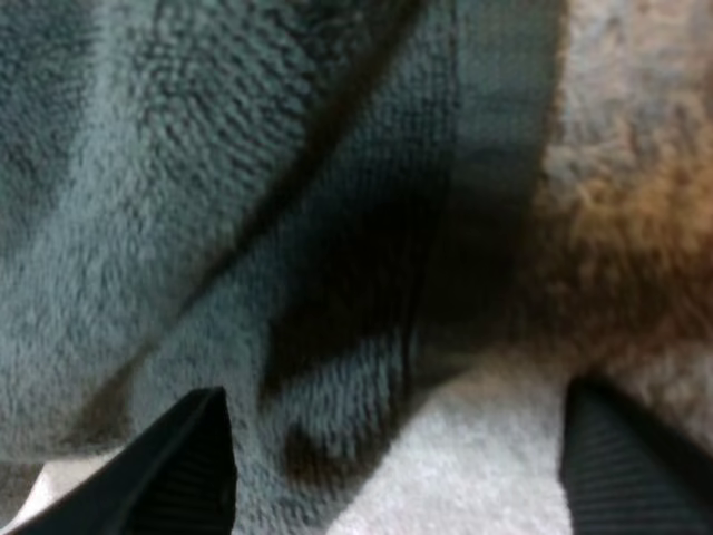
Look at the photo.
please estimate depth for the spot at (529,436)
In cm, please. 12.6 cm
camera to the spot at (664,254) distance pls
In cm, please. 10.1 cm
Let me check the distance from the spot at (572,307) to the spot at (664,254). In cm, please. 1.7 cm
Distance of the spot at (1,158) from the lens, in cm? 14.2 cm
how far is it the spot at (461,390) to the spot at (529,436)
In cm, please. 1.5 cm
